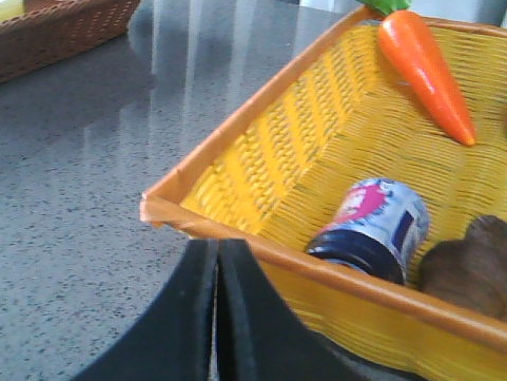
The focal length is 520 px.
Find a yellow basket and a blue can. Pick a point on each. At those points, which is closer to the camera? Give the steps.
Yellow basket: at (336, 120), depth ≈ 42.8 cm
Blue can: at (378, 228), depth ≈ 24.6 cm
Compare the depths: 24.6 < 42.8
Closer: blue can
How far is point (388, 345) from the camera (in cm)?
21.4
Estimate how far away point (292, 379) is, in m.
0.064
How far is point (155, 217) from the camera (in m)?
0.214
